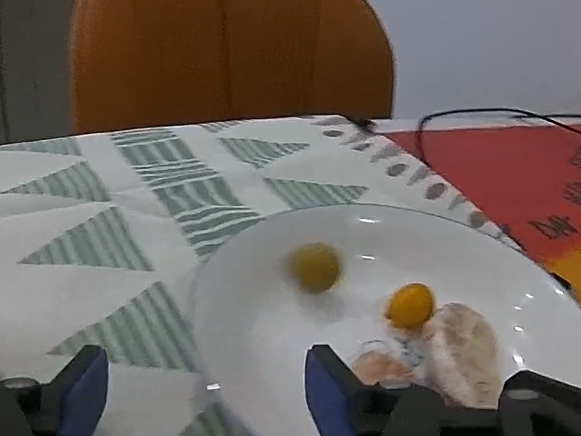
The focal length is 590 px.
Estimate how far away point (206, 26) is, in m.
0.76
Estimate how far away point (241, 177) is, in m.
0.44
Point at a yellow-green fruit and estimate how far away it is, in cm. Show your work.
Position in the image: (312, 263)
Endpoints: (300, 247), (331, 286)
Span in pixels = sqrt((331 - 300)^2 + (286 - 247)^2) = 50 px
Real span ≈ 2.8 cm
Depth = focal length * real span / span in pixels = 590 * 2.8 / 50 = 33.0 cm
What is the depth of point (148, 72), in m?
0.70
